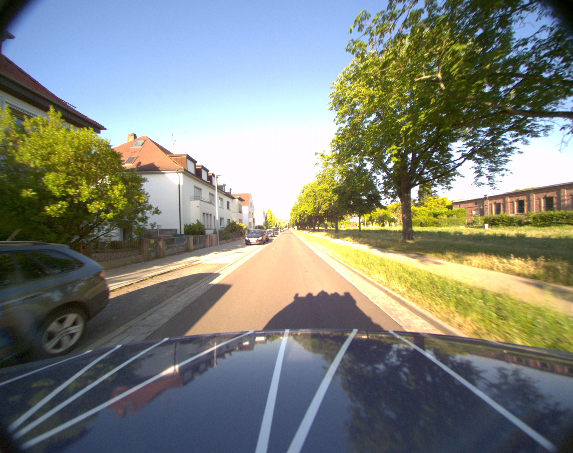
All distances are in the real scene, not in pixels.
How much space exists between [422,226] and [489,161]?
40.5m

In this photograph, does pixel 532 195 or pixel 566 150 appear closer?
pixel 566 150

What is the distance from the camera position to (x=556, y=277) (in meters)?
4.97

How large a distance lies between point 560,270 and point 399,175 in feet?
27.4

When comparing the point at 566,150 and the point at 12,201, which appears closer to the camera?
the point at 12,201

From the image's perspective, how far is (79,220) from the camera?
6.72 m

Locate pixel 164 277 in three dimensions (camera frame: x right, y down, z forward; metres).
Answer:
(-4.56, 1.81, 7.43)

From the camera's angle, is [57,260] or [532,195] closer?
[57,260]

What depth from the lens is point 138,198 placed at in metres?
8.08

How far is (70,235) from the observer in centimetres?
801

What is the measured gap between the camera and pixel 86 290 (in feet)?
9.55

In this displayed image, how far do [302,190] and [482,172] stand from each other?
53.3 meters

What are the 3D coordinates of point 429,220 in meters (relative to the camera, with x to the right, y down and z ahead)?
(31.47, -1.76, 44.62)

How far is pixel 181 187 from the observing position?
19.5m

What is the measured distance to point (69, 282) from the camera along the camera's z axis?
9.13 feet

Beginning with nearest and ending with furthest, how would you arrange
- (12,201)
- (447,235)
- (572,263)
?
1. (12,201)
2. (572,263)
3. (447,235)

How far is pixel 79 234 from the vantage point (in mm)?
8259

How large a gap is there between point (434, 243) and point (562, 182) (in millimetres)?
42666

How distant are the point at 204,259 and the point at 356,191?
640 inches

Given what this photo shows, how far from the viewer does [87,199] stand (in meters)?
6.18

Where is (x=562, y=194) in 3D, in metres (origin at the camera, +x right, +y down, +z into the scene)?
(45.82, -5.70, 33.56)

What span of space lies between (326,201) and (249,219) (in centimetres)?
2763

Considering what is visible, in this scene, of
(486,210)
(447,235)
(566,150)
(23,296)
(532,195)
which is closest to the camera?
(23,296)
